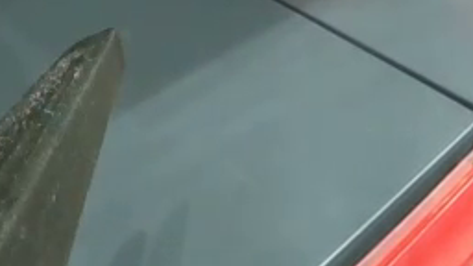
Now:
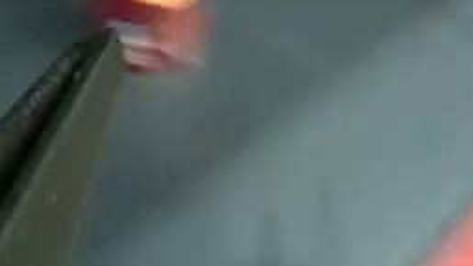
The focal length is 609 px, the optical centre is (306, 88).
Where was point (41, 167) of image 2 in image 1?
on the gripper
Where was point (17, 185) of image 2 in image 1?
on the gripper
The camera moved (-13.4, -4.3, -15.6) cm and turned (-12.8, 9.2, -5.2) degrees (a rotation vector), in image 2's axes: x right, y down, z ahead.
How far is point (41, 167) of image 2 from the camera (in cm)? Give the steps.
Match in image 1: it moves with the camera, so can't triangulate
Estimated depth ~ 8.6 cm
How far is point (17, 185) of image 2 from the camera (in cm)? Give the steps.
Match in image 1: it moves with the camera, so can't triangulate
Estimated depth ~ 8.2 cm
